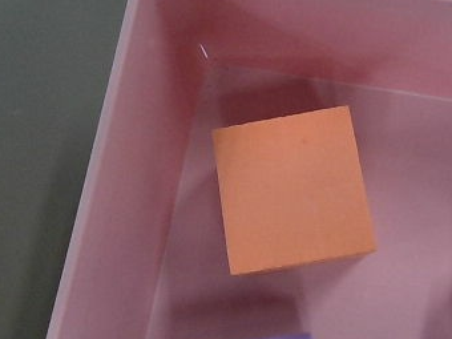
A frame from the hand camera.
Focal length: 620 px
<question>What's the actual width across the orange cube, in mm?</question>
<answer>61 mm</answer>
<question>I'd like the distance from the camera to the orange cube. Answer in mm.</question>
<answer>266 mm</answer>
